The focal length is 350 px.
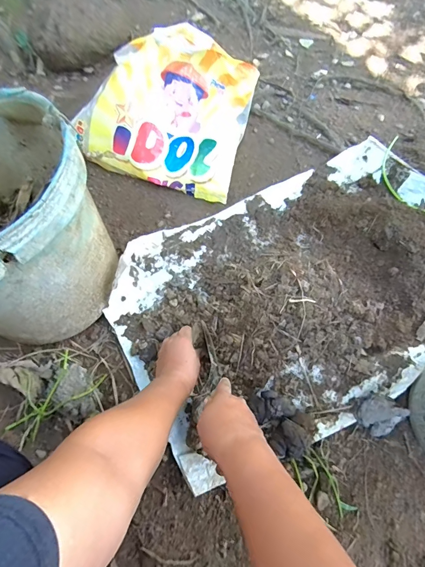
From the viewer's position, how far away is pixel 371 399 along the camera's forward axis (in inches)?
22.57

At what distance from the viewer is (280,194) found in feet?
2.653

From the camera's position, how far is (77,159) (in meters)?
0.432

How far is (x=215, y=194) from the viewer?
2.554ft

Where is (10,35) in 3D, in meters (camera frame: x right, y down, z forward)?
(-0.569, -0.698, 0.993)

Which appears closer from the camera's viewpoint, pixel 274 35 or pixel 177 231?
pixel 177 231

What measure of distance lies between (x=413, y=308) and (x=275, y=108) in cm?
62.8

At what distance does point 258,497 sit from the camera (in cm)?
30.8

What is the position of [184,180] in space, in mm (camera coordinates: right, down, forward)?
(-62, -229, 779)

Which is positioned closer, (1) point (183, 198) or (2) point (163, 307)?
(2) point (163, 307)

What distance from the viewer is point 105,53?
94.5 cm

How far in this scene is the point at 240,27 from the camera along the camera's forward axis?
44.65 inches

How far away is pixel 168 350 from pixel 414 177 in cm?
65.0

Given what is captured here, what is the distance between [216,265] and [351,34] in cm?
110.8

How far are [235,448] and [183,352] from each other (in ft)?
0.684

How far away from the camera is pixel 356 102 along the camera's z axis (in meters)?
1.004

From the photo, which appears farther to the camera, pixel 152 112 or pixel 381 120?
pixel 381 120

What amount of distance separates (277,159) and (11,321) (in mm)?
675

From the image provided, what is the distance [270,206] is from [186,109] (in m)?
0.284

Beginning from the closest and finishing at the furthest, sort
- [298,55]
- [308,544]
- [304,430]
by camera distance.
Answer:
[308,544], [304,430], [298,55]

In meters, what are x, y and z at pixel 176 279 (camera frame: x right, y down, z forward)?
(-0.071, -0.009, 0.705)

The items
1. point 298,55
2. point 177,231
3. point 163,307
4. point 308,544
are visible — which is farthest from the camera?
point 298,55

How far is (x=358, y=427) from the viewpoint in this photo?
0.605 m
